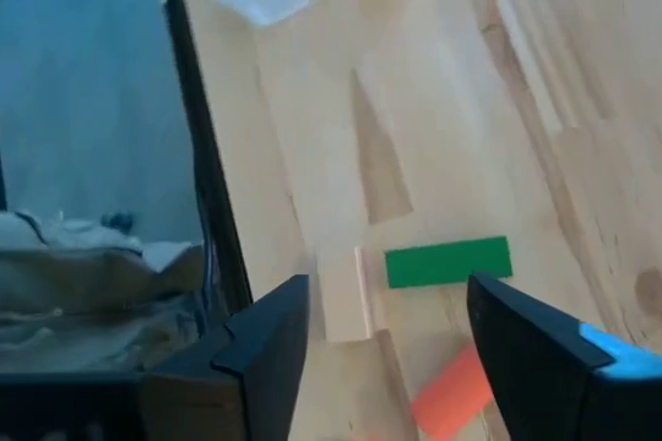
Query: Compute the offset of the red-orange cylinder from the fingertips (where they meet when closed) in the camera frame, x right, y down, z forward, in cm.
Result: (4.6, 7.9, 11.8)
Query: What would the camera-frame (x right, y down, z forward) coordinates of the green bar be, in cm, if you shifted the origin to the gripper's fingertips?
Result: (4.6, 0.7, 13.7)
